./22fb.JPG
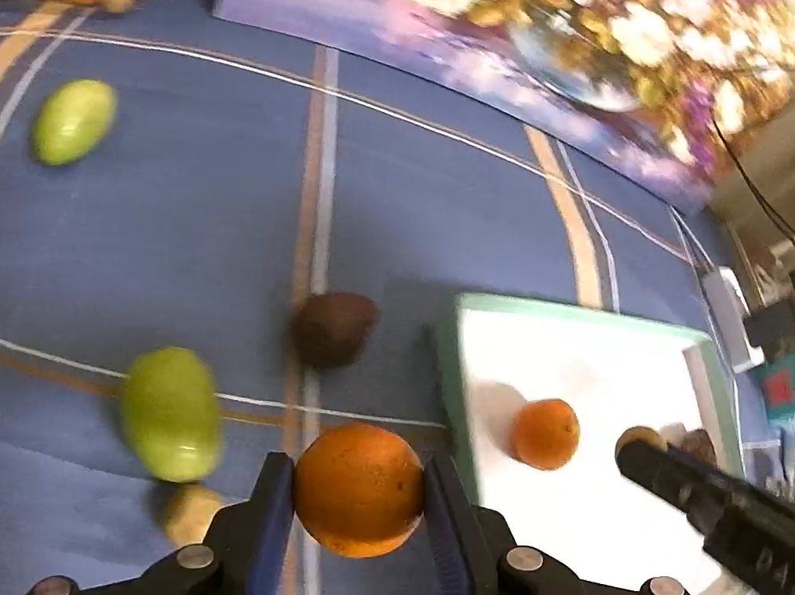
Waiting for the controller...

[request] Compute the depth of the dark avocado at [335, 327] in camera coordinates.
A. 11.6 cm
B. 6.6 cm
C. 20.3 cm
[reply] C.
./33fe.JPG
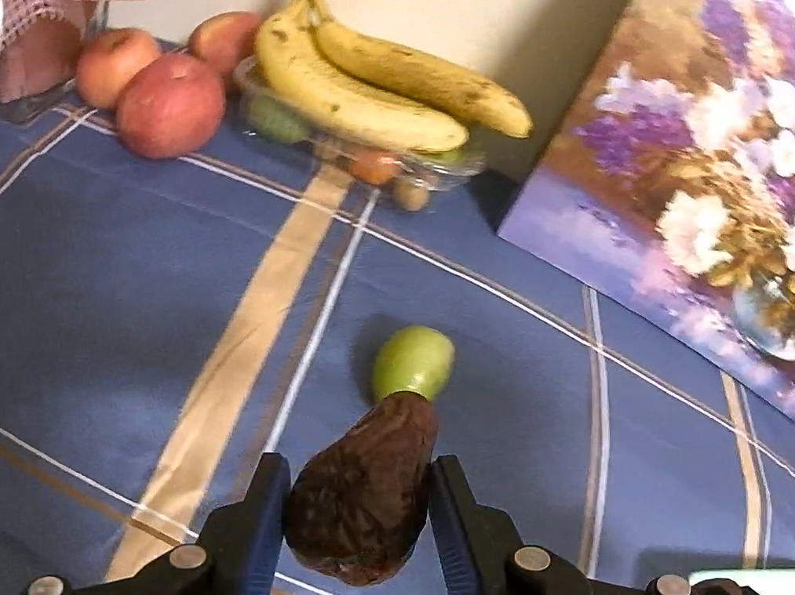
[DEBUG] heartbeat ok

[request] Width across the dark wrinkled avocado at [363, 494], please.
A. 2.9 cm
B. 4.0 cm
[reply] A.
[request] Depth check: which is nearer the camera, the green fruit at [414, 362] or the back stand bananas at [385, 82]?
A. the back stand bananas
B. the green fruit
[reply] B.
